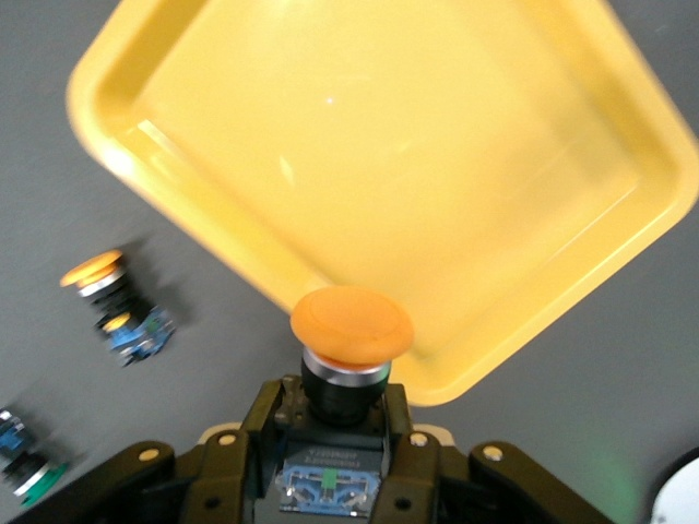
what's the real distance pixel (143, 36) to pixel (651, 110)
Give it in millimetres. Answer in JSON.
Answer:
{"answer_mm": 307}
Assess if pixel (481, 31) is at a larger distance from the camera than pixel (498, 405). Answer in JSON.
Answer:
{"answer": false}
I'd like the distance from the camera to pixel (143, 36). Give it in millimetres. Answer in JSON.
Answer:
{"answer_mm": 235}
From this vantage point, how far off is pixel (556, 239) (millimetres)? Answer in JSON.
Answer:
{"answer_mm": 315}
how far away is pixel (234, 33) from the camera in this shot
Give it in millimetres. Answer in JSON.
Answer:
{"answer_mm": 257}
depth of pixel (482, 178)
Give it in millimetres. Answer in JSON.
Answer:
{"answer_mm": 296}
Let me know the depth of pixel (651, 110). Give it in millimetres. Answer in JSON.
Answer:
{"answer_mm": 262}
